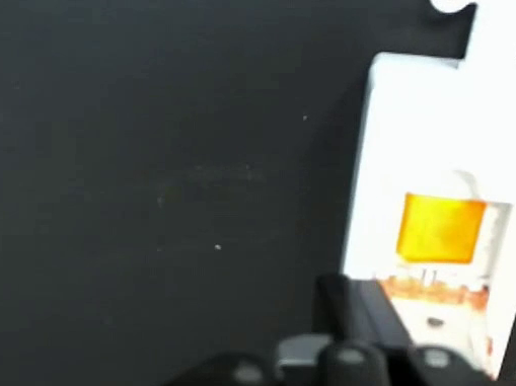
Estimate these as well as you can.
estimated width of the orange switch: 2.1cm
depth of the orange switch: 20.5cm
